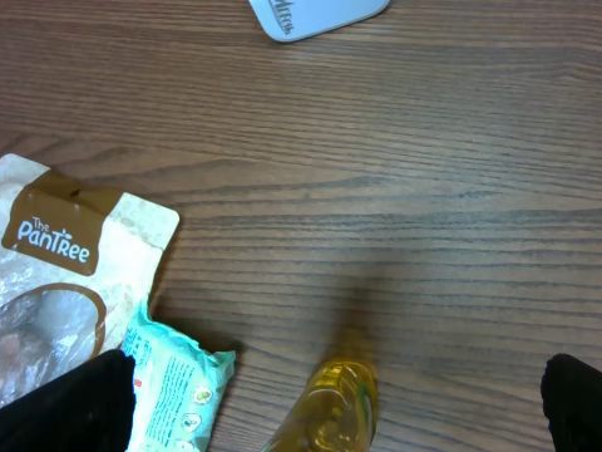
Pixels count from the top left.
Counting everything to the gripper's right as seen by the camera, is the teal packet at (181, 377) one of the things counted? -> no
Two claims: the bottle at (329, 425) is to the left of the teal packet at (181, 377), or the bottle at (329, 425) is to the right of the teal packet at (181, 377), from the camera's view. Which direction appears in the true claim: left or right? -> right
